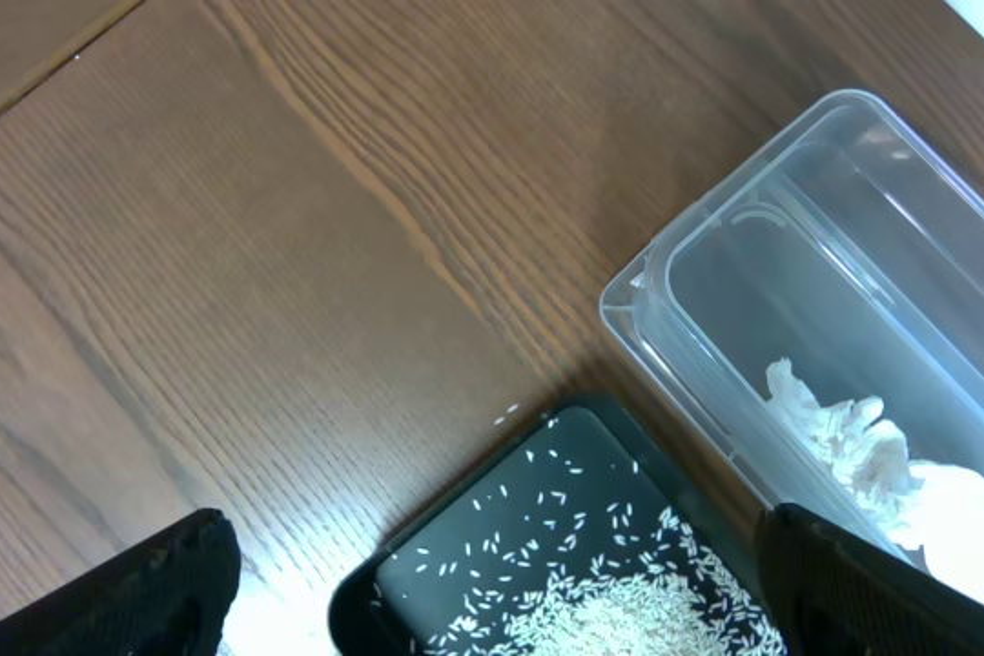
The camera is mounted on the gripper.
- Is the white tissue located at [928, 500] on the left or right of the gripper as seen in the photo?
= right
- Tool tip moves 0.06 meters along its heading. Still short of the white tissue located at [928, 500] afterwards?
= Yep
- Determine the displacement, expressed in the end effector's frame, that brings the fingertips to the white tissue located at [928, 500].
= Right 0.222 meters, down 0.136 meters, forward 0.159 meters
